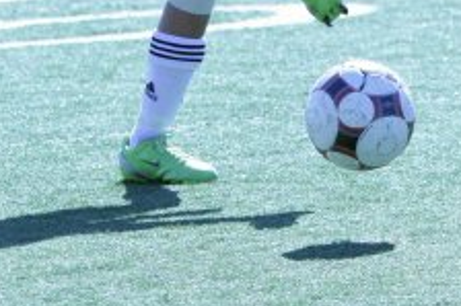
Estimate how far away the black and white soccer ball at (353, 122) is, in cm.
1196.1
